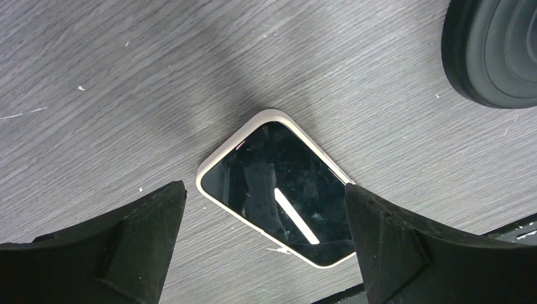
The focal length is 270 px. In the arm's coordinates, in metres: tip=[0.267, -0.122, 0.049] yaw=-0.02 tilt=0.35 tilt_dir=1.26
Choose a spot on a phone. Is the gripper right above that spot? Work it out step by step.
Phone: at (269, 177)
Where the gripper would land: (258, 161)
Error right in the picture: about 0.007 m
Error up in the picture: about -0.013 m
Picture right, in the arm's axes = (cos(yaw), sin(yaw)) = (cos(-0.02), sin(-0.02)) = (1.000, -0.020)
Picture up, in the arm's axes = (-sin(yaw), cos(yaw)) = (0.020, 1.000)
Move = error right * picture right + error up * picture up = 0.007 * (1.000, -0.020) + (-0.013) * (0.020, 1.000) = (0.007, -0.013) m
Goal = tip + move = (0.267, -0.122) + (0.007, -0.013) = (0.274, -0.135) m
Distance to move = sqrt(0.007^2 + (-0.013)^2) = 0.015 m
Lined up (within 0.02 m)? 0.015 < 0.02, so yes
